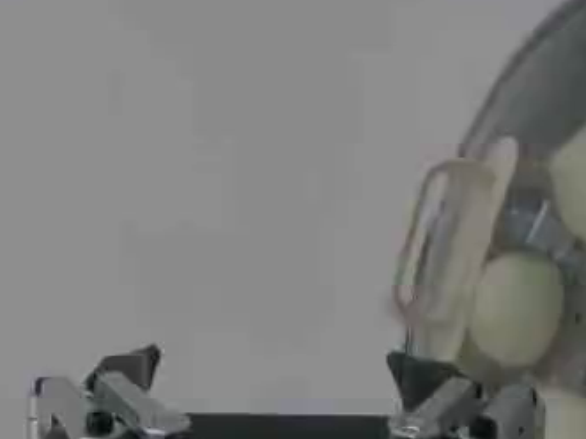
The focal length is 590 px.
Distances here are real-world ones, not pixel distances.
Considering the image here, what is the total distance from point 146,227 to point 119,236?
31 millimetres

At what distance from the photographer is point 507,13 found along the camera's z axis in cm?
61.1

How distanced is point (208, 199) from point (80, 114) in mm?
169

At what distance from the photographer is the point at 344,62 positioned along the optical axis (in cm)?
61.1

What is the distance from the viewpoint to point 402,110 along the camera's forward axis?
2.058ft

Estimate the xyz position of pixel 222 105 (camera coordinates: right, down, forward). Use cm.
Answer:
(-7.5, -12.0, 61.3)

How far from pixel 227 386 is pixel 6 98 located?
40.0cm

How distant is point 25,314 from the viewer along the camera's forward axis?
2.049 feet

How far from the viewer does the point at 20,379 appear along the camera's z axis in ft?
2.037

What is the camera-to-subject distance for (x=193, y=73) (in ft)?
2.045

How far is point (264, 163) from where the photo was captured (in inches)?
24.69

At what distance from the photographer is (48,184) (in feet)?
2.059

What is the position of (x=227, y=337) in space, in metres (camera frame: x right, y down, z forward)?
(-0.071, 0.127, 0.625)

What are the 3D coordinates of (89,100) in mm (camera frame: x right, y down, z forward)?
(-224, -131, 626)

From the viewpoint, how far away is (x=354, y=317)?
0.629m

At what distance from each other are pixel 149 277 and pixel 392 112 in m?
0.314

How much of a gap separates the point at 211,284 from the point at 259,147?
0.508 feet

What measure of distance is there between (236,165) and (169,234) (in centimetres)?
10.4
